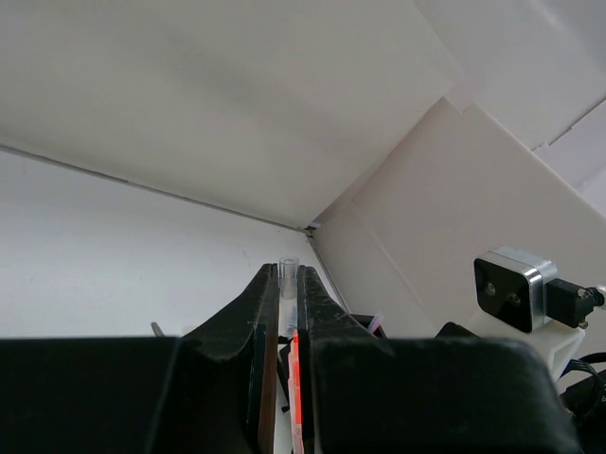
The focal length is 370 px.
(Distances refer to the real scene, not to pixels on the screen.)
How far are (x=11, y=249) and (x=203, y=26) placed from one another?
403 mm

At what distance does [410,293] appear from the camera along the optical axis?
2.957ft

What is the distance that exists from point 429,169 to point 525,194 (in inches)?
8.88

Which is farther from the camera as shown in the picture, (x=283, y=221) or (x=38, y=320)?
(x=283, y=221)

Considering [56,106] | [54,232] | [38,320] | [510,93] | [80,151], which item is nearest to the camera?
[38,320]

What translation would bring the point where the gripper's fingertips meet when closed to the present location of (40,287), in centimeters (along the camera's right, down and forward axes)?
(-32.3, 5.2, 30.4)

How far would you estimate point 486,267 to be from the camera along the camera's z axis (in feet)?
0.751

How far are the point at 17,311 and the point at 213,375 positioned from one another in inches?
19.55

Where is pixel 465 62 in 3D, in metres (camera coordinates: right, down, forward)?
(0.358, -0.381, 0.824)

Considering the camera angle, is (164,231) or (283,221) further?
(283,221)

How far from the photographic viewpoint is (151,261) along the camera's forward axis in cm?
60.4

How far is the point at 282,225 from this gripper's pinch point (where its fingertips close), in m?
0.856

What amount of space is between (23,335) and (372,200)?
0.815 meters

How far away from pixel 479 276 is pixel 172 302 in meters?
0.475

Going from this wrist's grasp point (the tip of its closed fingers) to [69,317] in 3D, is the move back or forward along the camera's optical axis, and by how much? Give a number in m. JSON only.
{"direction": "forward", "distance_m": 0.305}

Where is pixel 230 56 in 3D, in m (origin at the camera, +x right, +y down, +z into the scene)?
(-0.122, -0.287, 0.599)

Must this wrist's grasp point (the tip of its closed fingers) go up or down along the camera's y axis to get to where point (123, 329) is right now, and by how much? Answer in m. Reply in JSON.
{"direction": "down", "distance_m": 0.114}

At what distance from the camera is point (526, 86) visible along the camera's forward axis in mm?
971

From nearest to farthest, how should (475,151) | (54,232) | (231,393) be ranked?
(231,393), (54,232), (475,151)

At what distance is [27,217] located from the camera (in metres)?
0.505

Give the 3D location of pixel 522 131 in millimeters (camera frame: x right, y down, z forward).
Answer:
(665, -309, 1127)

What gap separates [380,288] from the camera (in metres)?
0.956

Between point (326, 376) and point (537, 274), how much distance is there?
219 millimetres

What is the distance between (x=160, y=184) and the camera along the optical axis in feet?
2.441

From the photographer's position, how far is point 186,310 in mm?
584

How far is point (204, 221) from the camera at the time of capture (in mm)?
771

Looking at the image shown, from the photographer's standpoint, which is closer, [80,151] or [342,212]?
[80,151]
